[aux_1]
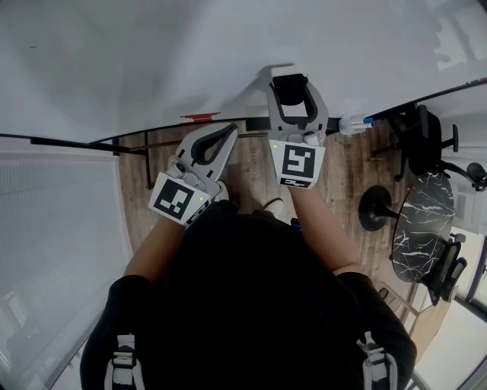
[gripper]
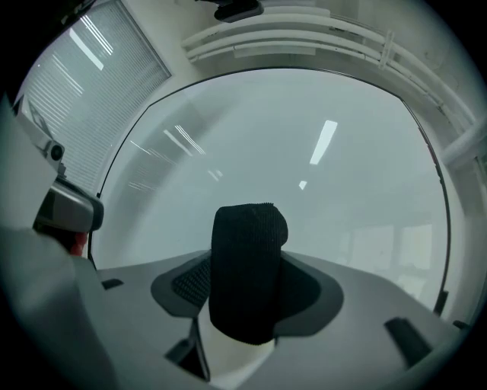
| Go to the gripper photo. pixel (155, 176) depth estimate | 228 mm |
